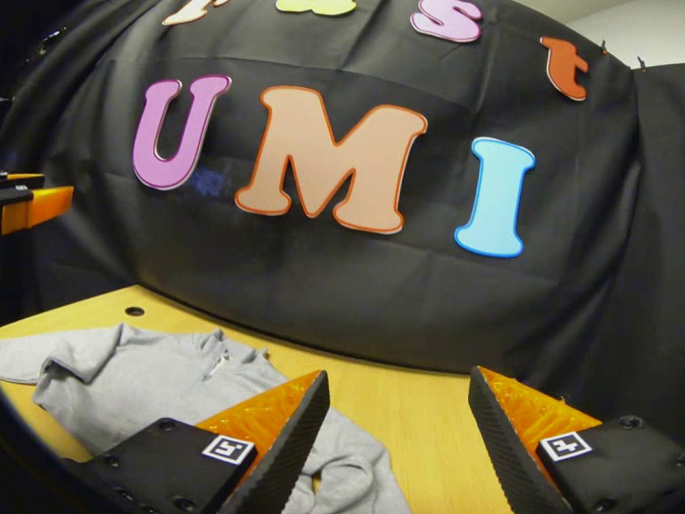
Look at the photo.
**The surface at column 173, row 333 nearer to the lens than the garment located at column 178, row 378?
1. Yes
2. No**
2

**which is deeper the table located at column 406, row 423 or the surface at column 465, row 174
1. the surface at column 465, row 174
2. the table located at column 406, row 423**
1

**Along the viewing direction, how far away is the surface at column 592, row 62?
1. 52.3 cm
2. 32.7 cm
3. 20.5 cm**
1

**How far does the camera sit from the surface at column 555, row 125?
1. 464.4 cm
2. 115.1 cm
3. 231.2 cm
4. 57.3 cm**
4

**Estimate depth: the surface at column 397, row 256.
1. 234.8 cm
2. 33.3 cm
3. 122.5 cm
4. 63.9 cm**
4

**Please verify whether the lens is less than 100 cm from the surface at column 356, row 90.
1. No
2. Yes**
2

